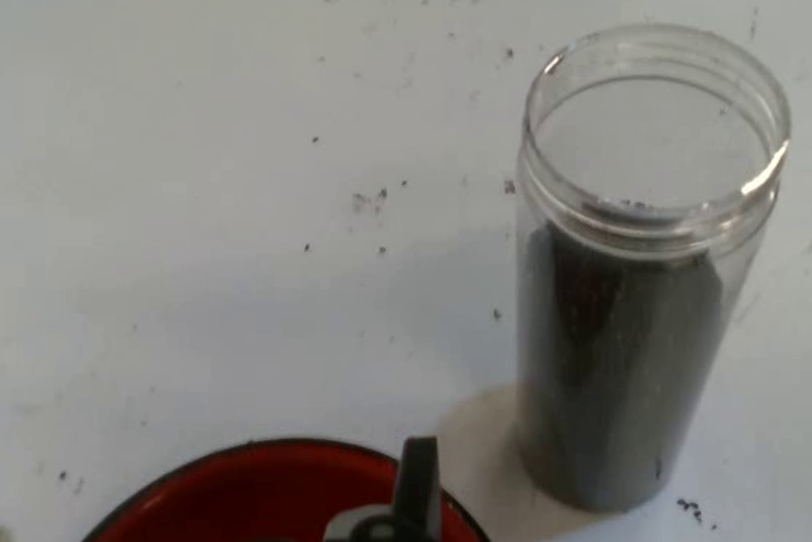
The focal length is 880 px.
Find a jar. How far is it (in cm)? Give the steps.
Position in the image: (655, 143)
Edge pixels: (518, 242), (738, 290)
Apparent size = √((738 − 518)² + (290 − 242)²) = 225 px
Actual size ≈ 6.0 cm
Distance from the camera = focal length × actual size ÷ apparent size = 880 × 6.0 ÷ 225 = 23.5 cm
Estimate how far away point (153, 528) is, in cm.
29.7
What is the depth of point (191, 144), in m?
0.46
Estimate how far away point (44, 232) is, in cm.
43.2
